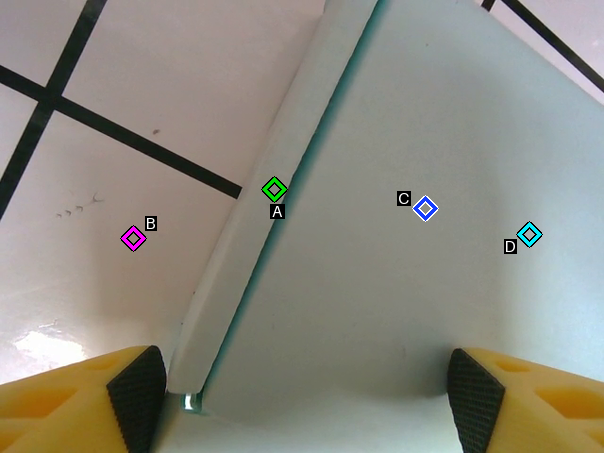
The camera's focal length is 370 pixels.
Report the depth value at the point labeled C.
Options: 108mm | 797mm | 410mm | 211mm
108mm
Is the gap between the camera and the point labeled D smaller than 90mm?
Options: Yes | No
No
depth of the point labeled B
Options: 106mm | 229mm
106mm
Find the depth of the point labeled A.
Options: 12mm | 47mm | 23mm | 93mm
93mm
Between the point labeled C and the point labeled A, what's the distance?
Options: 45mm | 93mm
45mm
